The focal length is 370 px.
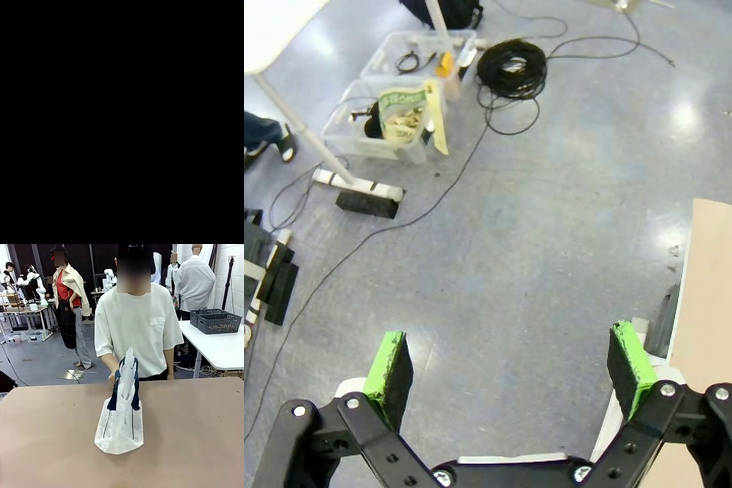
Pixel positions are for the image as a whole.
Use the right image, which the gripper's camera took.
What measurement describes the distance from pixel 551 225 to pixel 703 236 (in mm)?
1009

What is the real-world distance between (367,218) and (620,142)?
1.137m

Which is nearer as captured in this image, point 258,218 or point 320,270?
point 320,270

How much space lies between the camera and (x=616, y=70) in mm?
1576

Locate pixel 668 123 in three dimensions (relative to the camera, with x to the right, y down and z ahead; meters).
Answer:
(0.780, -0.532, 1.419)

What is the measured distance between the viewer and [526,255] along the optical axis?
135.2 centimetres

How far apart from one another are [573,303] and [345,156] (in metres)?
1.305

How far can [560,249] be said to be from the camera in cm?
133.2

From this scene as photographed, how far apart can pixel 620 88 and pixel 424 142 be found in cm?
93.6

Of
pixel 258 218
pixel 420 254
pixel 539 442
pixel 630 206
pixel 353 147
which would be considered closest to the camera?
pixel 539 442

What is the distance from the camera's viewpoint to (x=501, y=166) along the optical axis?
4.960ft

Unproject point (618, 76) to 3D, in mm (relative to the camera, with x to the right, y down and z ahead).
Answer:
(611, -802, 1560)

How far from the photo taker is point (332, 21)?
2.353 metres

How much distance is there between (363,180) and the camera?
160.6 cm

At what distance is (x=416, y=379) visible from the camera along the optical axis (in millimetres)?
1279

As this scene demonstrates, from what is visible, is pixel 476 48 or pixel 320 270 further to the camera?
pixel 476 48

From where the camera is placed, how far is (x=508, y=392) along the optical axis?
1195 mm
